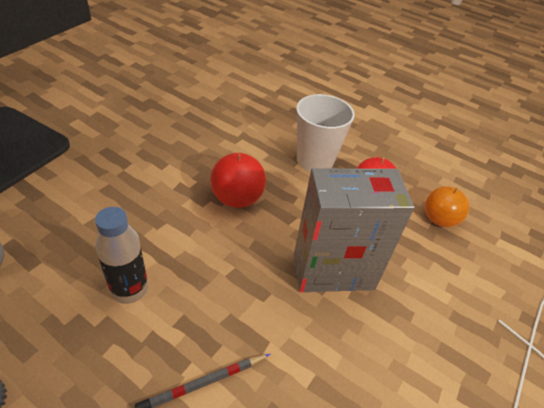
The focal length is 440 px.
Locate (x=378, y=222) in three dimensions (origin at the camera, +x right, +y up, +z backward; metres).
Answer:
(0.112, -0.019, -0.460)

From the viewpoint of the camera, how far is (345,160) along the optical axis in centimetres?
73.5

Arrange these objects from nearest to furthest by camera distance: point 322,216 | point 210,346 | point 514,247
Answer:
point 322,216, point 210,346, point 514,247

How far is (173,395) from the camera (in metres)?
0.439

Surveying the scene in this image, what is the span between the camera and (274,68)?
0.922 m

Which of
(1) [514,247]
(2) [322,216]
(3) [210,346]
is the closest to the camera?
(2) [322,216]

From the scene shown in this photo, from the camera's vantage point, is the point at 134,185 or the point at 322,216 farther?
the point at 134,185

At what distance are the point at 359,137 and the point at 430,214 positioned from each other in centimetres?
21.5

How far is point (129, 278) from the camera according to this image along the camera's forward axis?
0.482 metres

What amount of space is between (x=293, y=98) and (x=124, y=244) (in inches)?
19.99

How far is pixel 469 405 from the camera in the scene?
46.8 cm

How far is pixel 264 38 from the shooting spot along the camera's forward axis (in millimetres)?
1012

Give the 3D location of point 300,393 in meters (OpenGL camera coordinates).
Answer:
(0.030, -0.200, -0.460)

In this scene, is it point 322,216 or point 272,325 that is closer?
point 322,216

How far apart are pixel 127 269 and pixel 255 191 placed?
0.205 meters

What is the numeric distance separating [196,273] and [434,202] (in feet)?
1.131

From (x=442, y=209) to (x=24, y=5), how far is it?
64.8 centimetres

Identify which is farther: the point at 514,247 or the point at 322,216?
the point at 514,247

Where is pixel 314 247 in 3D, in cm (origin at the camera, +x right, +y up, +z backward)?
(4.6, -4.7, -48.0)

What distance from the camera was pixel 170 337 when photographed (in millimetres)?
490

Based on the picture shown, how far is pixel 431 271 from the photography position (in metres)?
0.588

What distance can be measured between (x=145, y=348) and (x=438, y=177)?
522 millimetres

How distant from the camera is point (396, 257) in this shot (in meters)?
0.600
